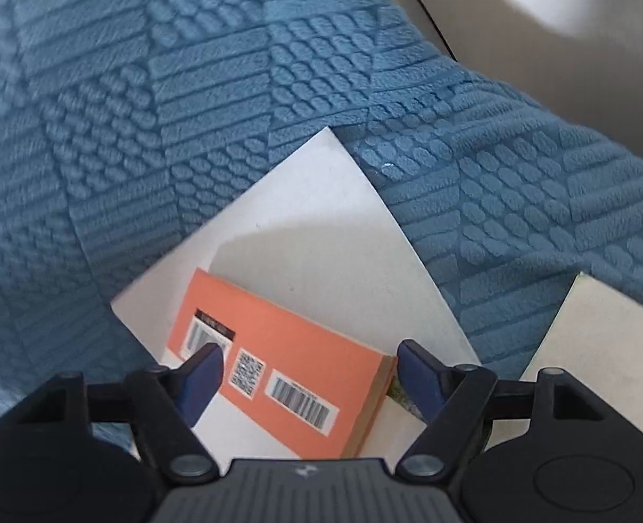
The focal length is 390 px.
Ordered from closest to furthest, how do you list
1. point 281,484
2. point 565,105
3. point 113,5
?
point 281,484 → point 113,5 → point 565,105

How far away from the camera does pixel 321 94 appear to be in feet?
0.663

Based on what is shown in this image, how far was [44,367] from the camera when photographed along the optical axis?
207mm

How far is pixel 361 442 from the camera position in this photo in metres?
0.153

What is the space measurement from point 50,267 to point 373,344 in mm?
186

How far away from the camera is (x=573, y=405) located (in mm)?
74

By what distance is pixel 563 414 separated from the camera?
77 millimetres

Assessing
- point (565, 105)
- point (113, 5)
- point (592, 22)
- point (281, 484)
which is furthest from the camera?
point (565, 105)

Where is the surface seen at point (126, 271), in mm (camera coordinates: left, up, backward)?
(125, -7, -229)

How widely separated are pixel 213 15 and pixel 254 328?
0.513ft

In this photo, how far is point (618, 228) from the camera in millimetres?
126

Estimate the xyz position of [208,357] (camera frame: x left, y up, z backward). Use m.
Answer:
(0.036, -0.031, -0.119)

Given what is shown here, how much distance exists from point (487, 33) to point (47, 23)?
314 mm

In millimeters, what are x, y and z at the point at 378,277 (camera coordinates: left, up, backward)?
(-27, -8, -188)

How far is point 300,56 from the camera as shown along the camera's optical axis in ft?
0.591

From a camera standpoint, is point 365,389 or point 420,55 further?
point 420,55

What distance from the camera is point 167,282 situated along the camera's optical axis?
0.241 metres

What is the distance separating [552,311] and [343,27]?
16.6 centimetres

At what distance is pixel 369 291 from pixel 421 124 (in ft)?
0.318

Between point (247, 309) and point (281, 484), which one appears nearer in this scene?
point (281, 484)

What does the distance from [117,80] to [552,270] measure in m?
0.207

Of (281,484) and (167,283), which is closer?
(281,484)

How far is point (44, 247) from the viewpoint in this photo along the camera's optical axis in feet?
0.591
